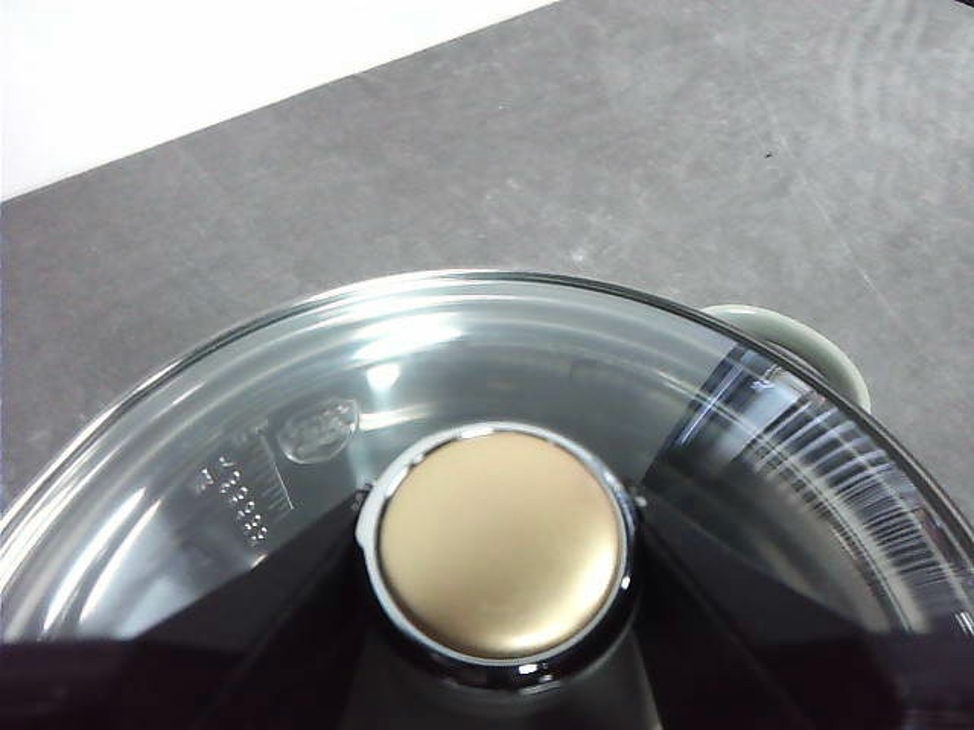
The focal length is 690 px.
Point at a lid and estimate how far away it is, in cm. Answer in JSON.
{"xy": [661, 432], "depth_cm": 17.9}
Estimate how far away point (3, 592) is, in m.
0.141
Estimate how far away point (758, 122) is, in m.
0.550
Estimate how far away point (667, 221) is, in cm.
47.2
